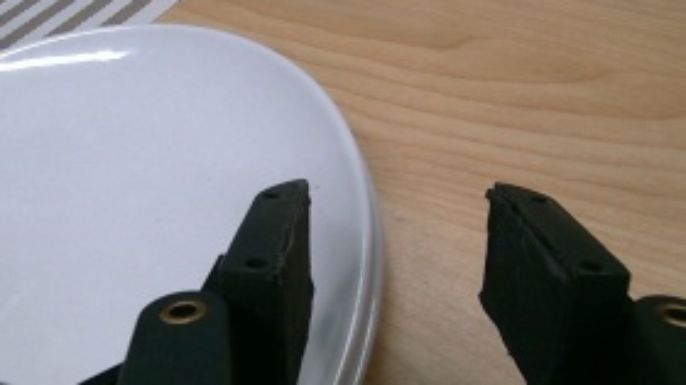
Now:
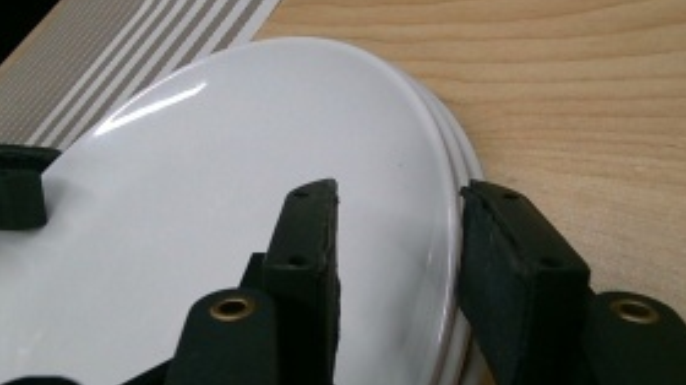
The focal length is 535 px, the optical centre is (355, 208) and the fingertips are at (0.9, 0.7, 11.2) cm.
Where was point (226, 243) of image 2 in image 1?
[112, 232]
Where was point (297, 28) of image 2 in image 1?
[209, 21]
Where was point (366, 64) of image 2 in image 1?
[291, 75]
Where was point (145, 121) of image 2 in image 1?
[29, 75]
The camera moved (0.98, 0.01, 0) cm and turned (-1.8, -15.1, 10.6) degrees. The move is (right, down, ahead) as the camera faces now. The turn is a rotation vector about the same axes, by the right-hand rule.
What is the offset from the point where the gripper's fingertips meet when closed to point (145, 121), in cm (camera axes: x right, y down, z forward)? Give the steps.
Match in image 1: (29, 75)
Lens distortion: too large to triangulate
Estimated depth ≈ 23.2 cm
Right of the camera = (x - centre x) × depth / focal length = (145 - 355) × 23.2 / 535 = -9.1 cm
Down from the camera = (y - centre y) × depth / focal length = (121 - 208) × 23.2 / 535 = -3.8 cm
Offset = (right, down, depth) - fingertips = (-9.1, -3.8, 23.2) - (0.9, 0.7, 11.2) = (-10.0, -4.5, 12.0) cm
Between the fingers? no
